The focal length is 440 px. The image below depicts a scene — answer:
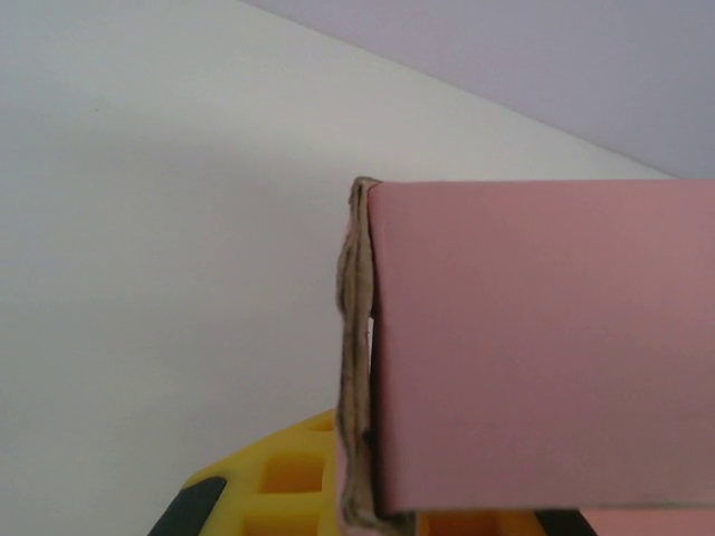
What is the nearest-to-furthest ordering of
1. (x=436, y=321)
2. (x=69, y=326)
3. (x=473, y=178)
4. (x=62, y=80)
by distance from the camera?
1. (x=436, y=321)
2. (x=69, y=326)
3. (x=62, y=80)
4. (x=473, y=178)

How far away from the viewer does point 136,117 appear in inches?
11.41

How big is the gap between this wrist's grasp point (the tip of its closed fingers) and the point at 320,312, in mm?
180

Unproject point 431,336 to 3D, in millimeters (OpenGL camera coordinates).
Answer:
(11, -9, -60)

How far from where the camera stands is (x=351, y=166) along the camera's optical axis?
35.5 cm

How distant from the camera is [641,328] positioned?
6.0cm

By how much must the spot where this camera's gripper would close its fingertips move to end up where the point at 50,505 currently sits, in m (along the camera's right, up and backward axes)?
(-0.122, -0.060, -0.079)

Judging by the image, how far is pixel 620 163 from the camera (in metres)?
0.594

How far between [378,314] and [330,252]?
23.9 centimetres

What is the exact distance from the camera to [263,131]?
334mm

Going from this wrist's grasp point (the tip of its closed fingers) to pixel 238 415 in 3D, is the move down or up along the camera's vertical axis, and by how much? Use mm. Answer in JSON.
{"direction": "down", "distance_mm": 40}

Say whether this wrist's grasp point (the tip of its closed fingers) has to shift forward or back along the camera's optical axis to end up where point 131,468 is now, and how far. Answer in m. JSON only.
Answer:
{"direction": "forward", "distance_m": 0.096}

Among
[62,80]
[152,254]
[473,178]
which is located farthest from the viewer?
[473,178]

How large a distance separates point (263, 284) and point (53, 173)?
13.3 centimetres

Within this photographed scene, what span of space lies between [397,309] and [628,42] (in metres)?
0.549

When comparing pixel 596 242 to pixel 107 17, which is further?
pixel 107 17

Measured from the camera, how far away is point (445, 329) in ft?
0.197

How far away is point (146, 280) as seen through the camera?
236 millimetres

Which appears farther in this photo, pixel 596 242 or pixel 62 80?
pixel 62 80

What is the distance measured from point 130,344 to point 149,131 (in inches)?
5.90

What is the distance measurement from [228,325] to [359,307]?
195 millimetres

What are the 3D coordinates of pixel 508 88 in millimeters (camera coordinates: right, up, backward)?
(182, 211, -513)

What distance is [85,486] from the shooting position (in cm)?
18.0

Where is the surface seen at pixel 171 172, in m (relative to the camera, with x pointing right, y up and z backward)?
(-0.117, 0.061, -0.279)

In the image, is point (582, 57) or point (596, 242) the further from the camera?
point (582, 57)

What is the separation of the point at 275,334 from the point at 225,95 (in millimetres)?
199

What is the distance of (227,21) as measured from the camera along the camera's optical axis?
0.386m
